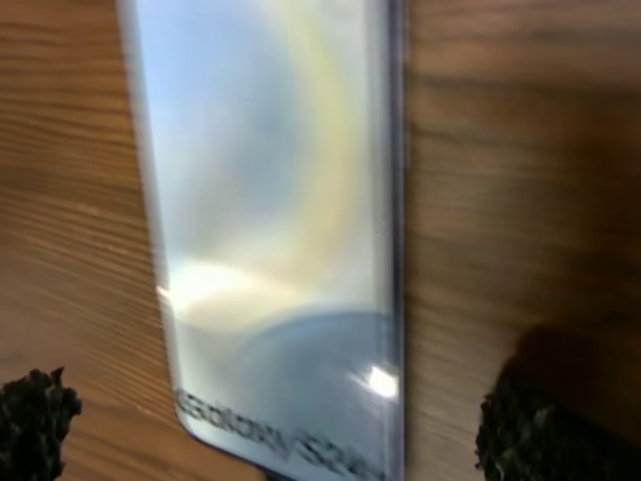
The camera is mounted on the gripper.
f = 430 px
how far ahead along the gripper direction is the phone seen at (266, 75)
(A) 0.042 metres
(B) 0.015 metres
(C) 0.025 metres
A
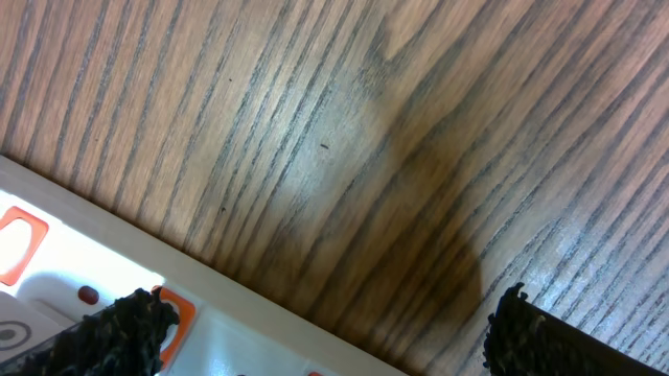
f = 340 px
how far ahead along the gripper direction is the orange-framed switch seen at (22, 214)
0.023 metres
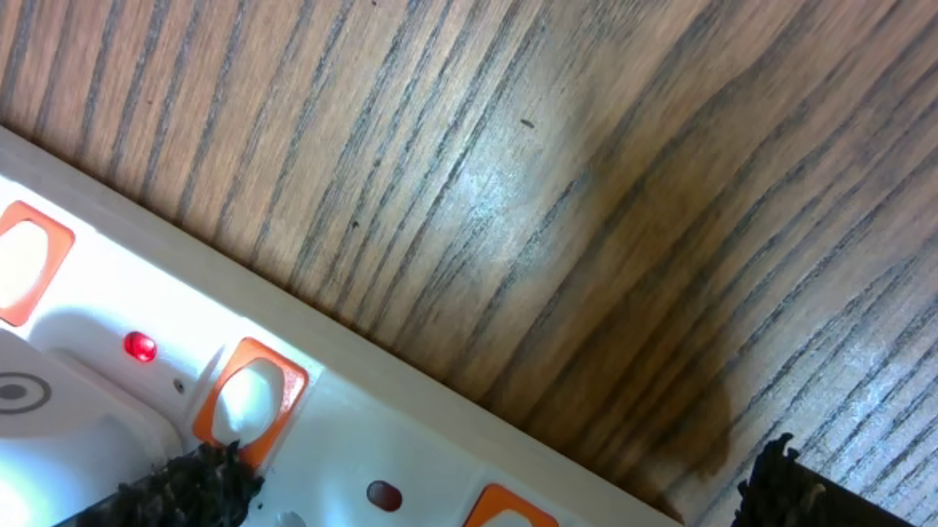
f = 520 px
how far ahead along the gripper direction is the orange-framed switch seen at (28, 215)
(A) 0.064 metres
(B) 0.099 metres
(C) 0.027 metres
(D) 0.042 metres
C
